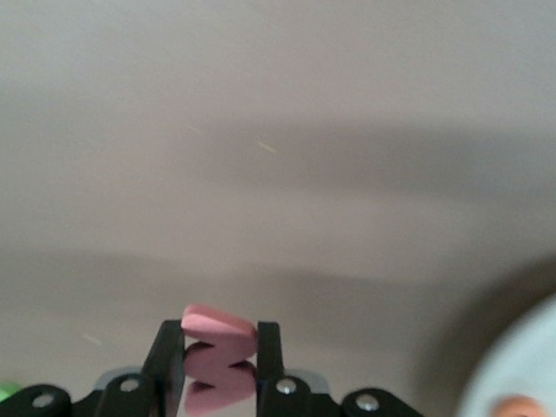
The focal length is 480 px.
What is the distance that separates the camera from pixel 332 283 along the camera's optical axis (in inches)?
9.24

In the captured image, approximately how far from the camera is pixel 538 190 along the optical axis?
0.223 m

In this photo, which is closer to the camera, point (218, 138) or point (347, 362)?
point (218, 138)

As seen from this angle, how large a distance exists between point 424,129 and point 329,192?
0.051 m

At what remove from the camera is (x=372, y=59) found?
205 millimetres

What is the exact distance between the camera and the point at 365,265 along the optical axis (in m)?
0.232

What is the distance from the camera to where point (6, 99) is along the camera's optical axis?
20.6 centimetres

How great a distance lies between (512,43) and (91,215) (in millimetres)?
204

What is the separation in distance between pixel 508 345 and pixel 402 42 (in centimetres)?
14.3

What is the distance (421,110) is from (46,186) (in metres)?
0.176

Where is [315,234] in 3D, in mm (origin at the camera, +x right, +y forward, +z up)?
(17, 227, -12)

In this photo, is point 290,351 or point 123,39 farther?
point 290,351

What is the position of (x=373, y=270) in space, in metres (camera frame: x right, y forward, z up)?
(0.045, 0.233, -0.029)

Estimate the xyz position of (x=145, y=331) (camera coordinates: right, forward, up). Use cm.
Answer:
(-6.7, 24.1, -6.2)

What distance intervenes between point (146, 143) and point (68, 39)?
5.6cm

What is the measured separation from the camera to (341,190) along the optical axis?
0.221m

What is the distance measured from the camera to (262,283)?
23.4cm

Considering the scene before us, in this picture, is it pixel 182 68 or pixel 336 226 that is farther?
pixel 336 226

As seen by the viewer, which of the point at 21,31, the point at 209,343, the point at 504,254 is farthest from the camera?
the point at 504,254

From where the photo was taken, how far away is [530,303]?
0.784 ft

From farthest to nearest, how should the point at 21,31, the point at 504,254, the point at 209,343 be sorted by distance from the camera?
the point at 504,254 → the point at 21,31 → the point at 209,343

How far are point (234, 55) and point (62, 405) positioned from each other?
0.149m

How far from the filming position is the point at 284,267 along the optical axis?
232 millimetres
